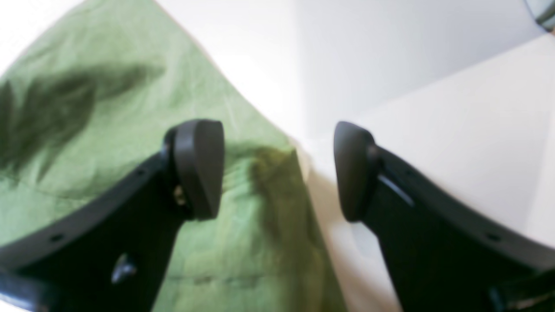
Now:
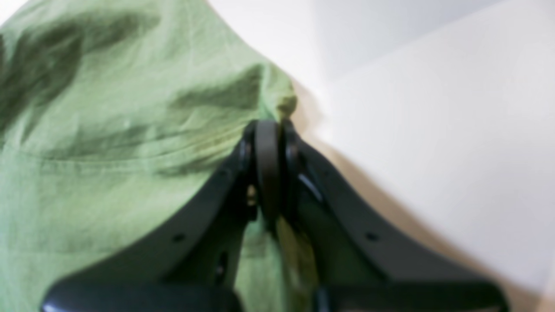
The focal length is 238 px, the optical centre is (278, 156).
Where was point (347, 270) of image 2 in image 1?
on the gripper
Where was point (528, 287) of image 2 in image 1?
out of view
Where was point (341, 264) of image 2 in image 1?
on the gripper
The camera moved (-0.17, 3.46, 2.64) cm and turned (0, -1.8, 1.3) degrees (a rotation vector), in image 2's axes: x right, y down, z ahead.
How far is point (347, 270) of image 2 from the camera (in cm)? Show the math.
Same point in image 1: it moves with the camera, so can't triangulate
Estimated depth ~ 6.2 cm
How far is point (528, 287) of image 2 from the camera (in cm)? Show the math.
Same point in image 1: out of view, so can't triangulate
Estimated depth ~ 9.9 cm
